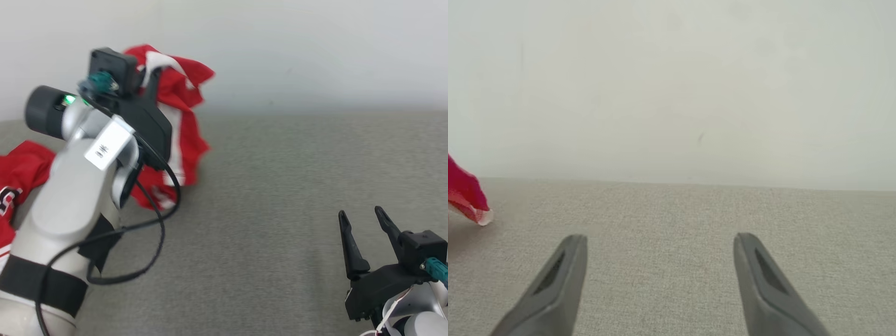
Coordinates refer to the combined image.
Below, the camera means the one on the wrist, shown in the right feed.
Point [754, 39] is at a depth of 19.5 inches.
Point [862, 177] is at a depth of 22.2 inches.
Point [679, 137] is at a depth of 22.5 inches.
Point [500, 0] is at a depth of 20.3 inches.
